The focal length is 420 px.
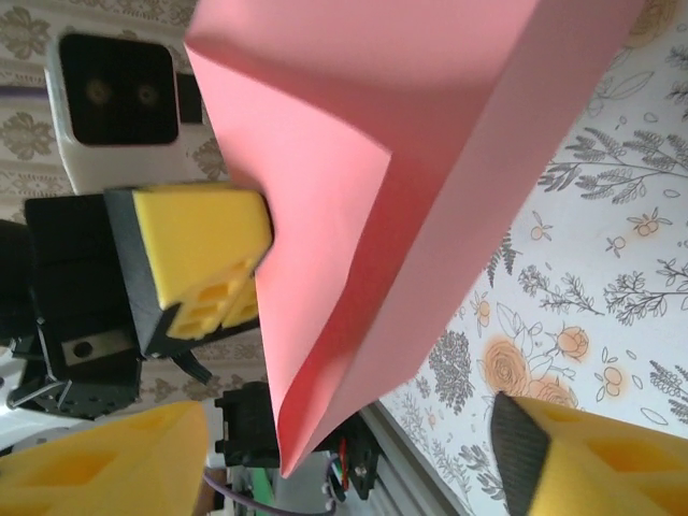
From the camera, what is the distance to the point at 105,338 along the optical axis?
0.156 m

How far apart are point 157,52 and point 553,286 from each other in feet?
0.749

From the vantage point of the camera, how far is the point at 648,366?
0.186 meters

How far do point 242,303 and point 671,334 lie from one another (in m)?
0.179

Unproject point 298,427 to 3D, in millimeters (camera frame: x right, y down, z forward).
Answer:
(-17, 58, 143)

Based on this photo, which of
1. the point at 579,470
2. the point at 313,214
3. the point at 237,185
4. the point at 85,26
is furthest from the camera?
the point at 85,26

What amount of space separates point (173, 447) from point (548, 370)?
0.220m

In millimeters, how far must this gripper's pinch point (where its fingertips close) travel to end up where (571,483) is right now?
44

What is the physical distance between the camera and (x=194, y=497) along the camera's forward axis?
86mm

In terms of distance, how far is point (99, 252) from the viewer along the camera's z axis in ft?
0.508

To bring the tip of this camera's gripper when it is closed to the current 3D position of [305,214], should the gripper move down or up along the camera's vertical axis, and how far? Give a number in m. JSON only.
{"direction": "up", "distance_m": 0.047}

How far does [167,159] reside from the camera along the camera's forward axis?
0.176 metres

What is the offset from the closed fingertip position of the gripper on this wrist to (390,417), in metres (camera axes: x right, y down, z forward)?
(0.042, 0.123, 0.323)

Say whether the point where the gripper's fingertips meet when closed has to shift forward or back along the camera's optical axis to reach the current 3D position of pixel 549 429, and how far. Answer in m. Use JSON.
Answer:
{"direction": "back", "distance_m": 0.021}

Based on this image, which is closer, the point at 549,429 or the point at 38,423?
the point at 549,429

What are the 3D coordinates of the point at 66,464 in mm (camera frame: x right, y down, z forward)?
(-46, 34, 68)

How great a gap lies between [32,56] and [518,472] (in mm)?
784

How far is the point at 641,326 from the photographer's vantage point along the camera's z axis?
189 millimetres

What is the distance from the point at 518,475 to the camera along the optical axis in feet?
0.268

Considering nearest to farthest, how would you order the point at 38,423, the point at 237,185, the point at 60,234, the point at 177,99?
the point at 237,185 → the point at 60,234 → the point at 177,99 → the point at 38,423

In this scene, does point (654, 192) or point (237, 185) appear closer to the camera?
point (237, 185)

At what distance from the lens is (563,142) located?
23.3 centimetres

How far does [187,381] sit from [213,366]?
0.051 metres

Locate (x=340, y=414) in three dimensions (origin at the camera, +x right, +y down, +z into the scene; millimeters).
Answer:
(-2, 54, 144)

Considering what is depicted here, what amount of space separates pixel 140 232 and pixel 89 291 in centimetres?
5.3

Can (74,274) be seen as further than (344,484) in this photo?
No

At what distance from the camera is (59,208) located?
0.485ft
